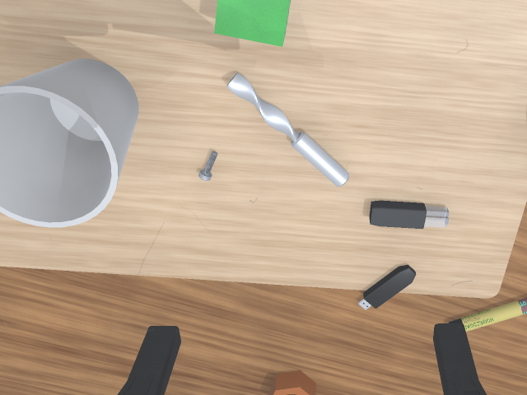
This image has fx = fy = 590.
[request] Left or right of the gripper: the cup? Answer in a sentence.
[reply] Aligning the TCP with the cup requires a shift to the left.
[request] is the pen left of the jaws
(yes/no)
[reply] no
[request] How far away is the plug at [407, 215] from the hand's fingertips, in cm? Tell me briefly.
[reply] Distance from the fingertips to the plug at [407, 215]: 20.5 centimetres.
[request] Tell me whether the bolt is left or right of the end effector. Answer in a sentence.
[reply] Compared with the jaws, the bolt is off to the left.
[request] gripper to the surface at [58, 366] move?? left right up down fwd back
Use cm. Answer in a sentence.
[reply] The arm brings its fingertips to the surface at [58, 366] by translating the gripper 20.3 centimetres to the left, 20.9 centimetres down and 19.0 centimetres forward.
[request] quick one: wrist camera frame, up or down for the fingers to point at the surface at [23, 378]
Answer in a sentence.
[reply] For pointing at the surface at [23, 378], the required shift in the wrist image is down.
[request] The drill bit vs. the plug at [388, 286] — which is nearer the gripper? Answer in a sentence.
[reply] Between the plug at [388, 286] and the drill bit, the end-of-arm tool is nearest to the drill bit.
